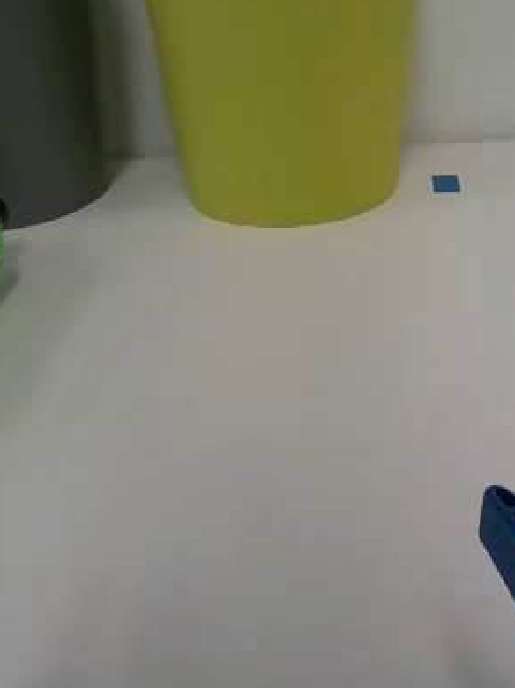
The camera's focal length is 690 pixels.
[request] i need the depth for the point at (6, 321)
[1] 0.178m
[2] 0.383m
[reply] 2
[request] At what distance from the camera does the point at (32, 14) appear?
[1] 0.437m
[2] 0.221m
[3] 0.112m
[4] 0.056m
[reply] 1
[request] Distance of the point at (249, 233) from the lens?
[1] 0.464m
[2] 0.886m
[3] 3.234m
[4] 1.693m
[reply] 1
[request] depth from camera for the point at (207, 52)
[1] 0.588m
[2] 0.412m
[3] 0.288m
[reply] 2
